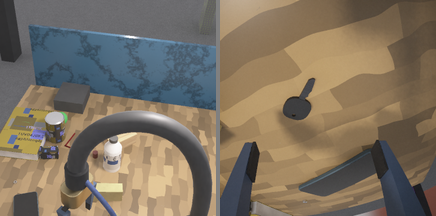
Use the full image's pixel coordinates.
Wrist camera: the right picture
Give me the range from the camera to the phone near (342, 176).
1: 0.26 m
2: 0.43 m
1
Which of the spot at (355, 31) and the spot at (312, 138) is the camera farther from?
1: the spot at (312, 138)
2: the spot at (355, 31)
1
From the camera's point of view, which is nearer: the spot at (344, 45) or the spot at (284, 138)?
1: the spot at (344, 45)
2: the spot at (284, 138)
1
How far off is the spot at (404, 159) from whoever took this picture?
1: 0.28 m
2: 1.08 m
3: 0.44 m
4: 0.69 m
1
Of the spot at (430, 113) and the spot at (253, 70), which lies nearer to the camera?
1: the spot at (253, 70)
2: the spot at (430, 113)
1
